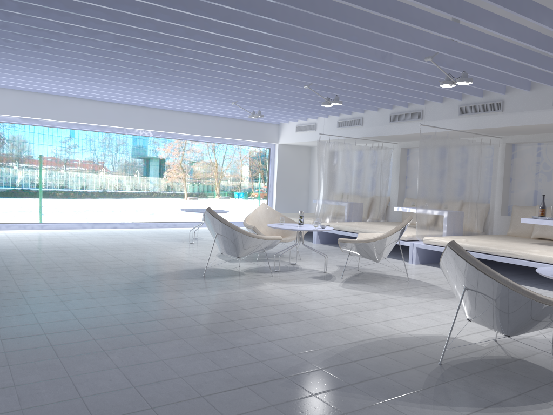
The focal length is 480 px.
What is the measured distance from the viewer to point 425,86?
6849 millimetres

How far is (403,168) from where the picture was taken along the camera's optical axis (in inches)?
381

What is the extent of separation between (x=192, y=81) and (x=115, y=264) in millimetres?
2973

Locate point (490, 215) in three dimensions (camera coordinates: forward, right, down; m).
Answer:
(7.85, 3.50, 0.14)

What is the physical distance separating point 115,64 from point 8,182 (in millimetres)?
5281

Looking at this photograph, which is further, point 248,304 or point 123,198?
point 123,198

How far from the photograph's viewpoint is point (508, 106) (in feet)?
22.0

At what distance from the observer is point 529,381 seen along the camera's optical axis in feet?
8.91

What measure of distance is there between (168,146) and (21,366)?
9.55m

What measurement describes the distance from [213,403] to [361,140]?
8096mm

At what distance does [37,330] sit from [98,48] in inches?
133

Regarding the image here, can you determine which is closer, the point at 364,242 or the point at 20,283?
the point at 20,283

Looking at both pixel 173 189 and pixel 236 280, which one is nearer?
pixel 236 280

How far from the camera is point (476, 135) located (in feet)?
26.2

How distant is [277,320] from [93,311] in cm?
142

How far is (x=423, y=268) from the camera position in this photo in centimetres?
644

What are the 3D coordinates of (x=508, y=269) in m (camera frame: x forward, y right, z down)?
(6.69, 3.24, 0.87)

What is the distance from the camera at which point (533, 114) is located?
6.43 m

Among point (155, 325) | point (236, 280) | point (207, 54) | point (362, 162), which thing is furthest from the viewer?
point (362, 162)

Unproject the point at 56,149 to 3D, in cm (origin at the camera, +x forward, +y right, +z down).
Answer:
(1034, -474, -124)

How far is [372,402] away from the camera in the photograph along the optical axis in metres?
2.36

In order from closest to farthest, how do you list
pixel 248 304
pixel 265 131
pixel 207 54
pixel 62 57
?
pixel 248 304 → pixel 207 54 → pixel 62 57 → pixel 265 131

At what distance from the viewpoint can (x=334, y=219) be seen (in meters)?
8.86
